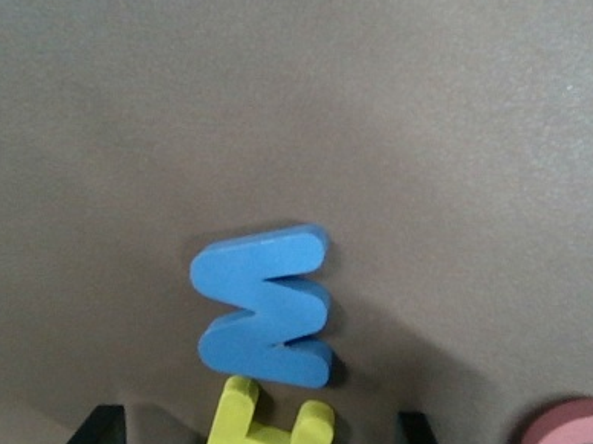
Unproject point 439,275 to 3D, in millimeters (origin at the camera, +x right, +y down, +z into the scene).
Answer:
(33, 12, 137)

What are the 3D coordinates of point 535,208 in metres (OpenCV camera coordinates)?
(0.053, -0.003, 0.130)

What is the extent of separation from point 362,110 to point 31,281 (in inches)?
3.72

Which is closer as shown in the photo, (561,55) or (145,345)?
(561,55)

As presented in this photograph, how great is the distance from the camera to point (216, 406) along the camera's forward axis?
6.06 inches

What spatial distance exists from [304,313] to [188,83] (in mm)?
59

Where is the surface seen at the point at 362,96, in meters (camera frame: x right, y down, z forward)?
(0.014, -0.027, 0.129)

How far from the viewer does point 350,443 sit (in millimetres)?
151

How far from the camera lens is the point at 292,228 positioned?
5.41 inches

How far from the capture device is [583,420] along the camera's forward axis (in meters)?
0.132

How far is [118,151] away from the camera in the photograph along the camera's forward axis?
5.51 inches

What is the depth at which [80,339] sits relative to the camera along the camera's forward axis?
0.506 ft

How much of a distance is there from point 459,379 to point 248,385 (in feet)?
0.169

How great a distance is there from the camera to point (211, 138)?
136 millimetres

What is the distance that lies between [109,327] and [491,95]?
108 mm

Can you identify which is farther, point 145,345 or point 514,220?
point 145,345

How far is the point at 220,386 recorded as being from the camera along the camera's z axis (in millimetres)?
152

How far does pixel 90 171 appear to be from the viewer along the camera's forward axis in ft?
0.467

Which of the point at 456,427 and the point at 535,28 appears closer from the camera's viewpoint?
the point at 535,28

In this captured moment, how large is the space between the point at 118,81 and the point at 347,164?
0.056m
